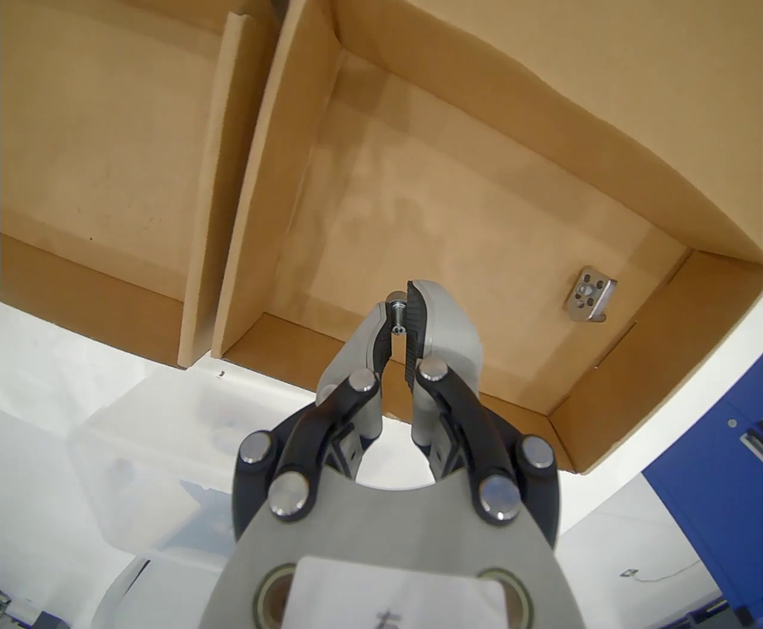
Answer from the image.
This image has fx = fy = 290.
Q1. Told to pick the object farther left in the photo, which should the robot choose: the metal bracket or the small bolt at (x=396, y=314)?
A1. the small bolt

Q2. Which would survive longer if the image were gradually cropped from the right: the small bolt at (x=396, y=314) or the metal bracket?
A2. the small bolt

Q3. Does the metal bracket miss out on being the less distant of it and the small bolt at (x=396, y=314) from the lens?
A3. yes

Q4. Would the metal bracket lead if the small bolt at (x=396, y=314) and the metal bracket got reeled in toward the camera together?
A4. no

